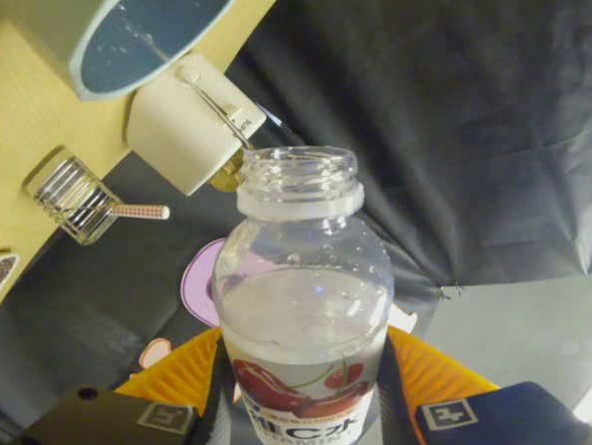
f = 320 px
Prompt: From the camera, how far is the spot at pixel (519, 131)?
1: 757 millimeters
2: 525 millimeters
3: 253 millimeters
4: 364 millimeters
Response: 1

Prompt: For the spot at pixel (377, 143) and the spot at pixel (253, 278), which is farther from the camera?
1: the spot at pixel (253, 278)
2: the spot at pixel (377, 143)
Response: 2

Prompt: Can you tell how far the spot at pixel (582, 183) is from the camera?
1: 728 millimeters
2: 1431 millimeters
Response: 1

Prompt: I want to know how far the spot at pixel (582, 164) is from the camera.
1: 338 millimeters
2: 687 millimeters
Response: 2

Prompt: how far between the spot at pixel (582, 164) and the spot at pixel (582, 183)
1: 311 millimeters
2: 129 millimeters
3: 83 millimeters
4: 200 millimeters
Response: 3

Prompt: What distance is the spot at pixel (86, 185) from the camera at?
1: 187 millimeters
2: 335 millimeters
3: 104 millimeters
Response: 2

